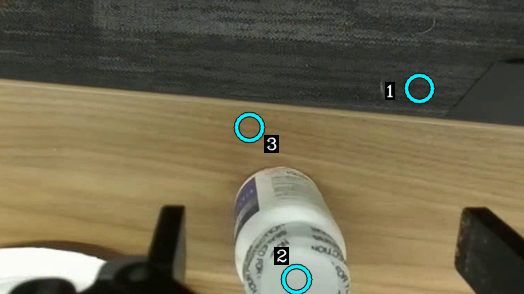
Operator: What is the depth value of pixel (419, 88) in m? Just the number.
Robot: 1.468
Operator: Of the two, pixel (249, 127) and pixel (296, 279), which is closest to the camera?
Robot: pixel (296, 279)
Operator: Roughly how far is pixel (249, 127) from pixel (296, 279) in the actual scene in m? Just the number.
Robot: 0.095
